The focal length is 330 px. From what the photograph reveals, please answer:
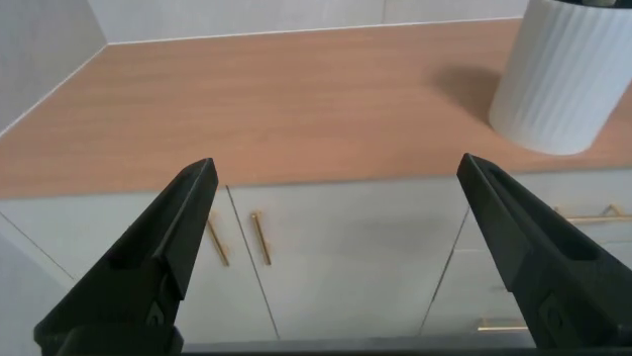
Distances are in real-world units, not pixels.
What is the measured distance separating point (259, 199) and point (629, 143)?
1.884ft

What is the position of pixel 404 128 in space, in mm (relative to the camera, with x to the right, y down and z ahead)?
(146, -82, 551)

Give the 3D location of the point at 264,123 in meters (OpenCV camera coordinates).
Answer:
(-0.093, -0.096, 0.586)

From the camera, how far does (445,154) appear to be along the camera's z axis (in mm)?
497

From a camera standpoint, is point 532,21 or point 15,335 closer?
point 532,21

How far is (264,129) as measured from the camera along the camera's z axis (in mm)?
572

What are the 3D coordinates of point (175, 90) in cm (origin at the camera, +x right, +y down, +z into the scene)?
(-30.3, -18.8, 70.7)

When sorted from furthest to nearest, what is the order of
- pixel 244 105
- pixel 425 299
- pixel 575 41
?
pixel 425 299 > pixel 244 105 > pixel 575 41

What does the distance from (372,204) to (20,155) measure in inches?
24.15

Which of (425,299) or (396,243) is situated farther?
(425,299)

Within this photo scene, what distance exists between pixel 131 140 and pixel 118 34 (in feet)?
1.790

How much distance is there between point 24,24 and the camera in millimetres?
666

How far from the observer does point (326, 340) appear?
3.408ft

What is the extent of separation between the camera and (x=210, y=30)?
92.9 centimetres

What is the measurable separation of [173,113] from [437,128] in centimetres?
48.6

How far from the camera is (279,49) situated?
0.845 meters

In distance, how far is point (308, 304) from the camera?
0.837m

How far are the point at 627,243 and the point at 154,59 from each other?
1145mm

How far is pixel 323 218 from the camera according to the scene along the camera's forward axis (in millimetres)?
571

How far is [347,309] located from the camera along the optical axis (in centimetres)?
86.4

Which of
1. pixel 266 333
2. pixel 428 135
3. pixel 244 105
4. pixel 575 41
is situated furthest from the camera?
pixel 266 333

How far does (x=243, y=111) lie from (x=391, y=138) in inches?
10.93

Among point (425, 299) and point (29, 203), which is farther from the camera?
point (425, 299)
